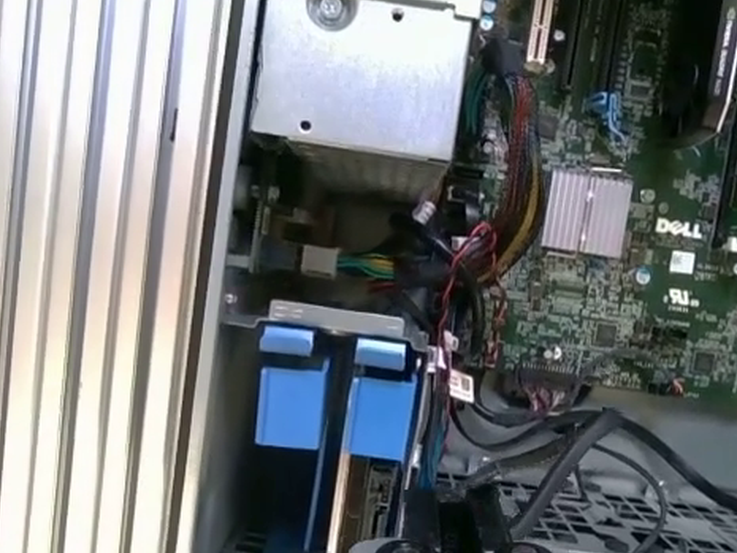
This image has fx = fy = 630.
Question: What depth does the camera see pixel x=493, y=118 at?
a: 22.9 cm
b: 33.6 cm
Answer: b

Question: What depth does the camera see pixel x=129, y=113 at?
a: 67.7 cm
b: 129.3 cm
c: 246.9 cm
d: 35.5 cm
Answer: d

Question: What depth does the camera see pixel x=110, y=350 at?
a: 35.3 cm
b: 51.6 cm
Answer: a

